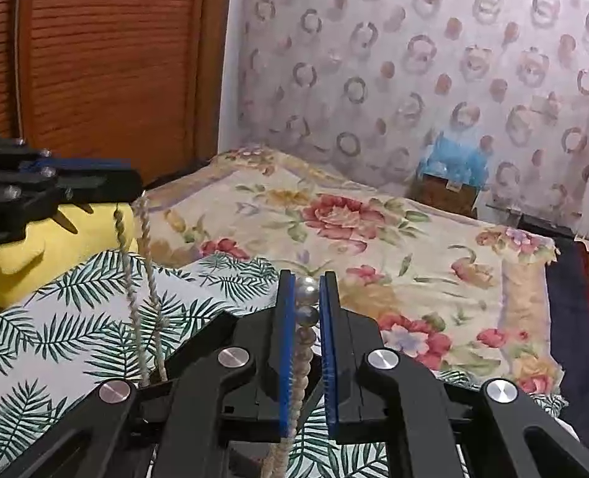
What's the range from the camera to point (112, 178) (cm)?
16.1 cm.
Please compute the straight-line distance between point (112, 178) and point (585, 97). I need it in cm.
Somewhere around 213.6 cm.
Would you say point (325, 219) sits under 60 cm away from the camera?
no
